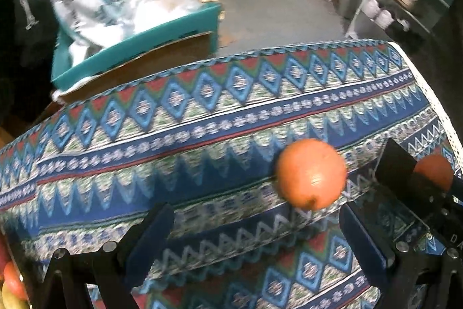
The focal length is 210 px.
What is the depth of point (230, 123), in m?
0.206
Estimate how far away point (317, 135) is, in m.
0.224
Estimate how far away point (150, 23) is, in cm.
30.0
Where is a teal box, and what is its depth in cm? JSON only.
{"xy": [139, 51], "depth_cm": 29.7}
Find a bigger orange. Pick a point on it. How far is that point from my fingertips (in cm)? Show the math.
Where the fingertips would meet: pixel (255, 197), depth ≈ 13.1 cm
Bigger orange: pixel (311, 174), depth ≈ 15.4 cm
Forward = object depth - fingertip depth = 15.4 - 13.1 = 2.3 cm
Right of the fingertips ≈ 4.3 cm
Down from the fingertips ≈ -1.1 cm
Straight-line distance = √(forward² + right² + down²) = √(2.3² + 4.3² + (-1.1)²) = 5.0 cm
